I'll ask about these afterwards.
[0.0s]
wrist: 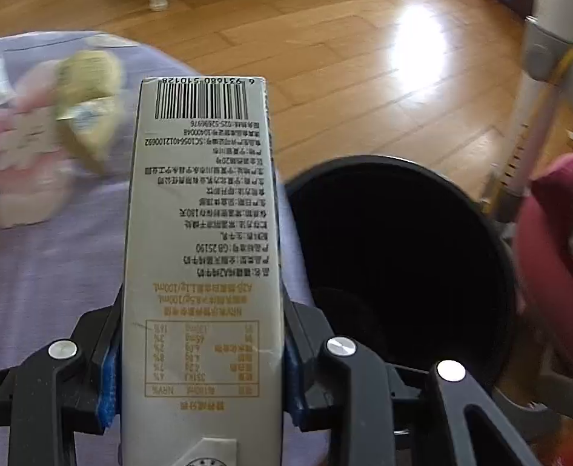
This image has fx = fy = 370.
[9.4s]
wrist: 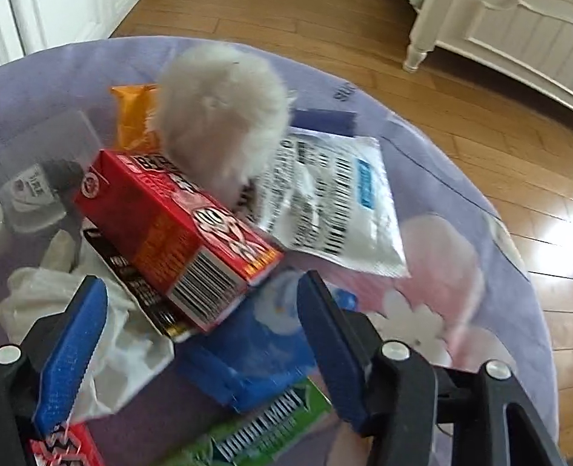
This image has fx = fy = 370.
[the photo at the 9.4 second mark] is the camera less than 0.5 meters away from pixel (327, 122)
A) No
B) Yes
B) Yes
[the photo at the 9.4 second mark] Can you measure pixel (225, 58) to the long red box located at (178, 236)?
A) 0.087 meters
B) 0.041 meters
A) 0.087 meters
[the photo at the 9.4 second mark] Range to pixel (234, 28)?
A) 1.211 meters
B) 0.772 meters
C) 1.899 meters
A) 1.211 meters
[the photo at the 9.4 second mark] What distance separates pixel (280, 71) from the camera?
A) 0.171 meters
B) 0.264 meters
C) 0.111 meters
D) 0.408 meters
B) 0.264 meters
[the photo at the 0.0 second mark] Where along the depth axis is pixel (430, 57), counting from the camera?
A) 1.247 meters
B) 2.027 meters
A) 1.247 meters
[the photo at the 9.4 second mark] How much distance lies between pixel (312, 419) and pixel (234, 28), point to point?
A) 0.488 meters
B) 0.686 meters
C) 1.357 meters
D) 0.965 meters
C) 1.357 meters
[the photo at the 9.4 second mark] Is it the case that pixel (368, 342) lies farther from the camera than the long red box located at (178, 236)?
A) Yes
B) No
B) No
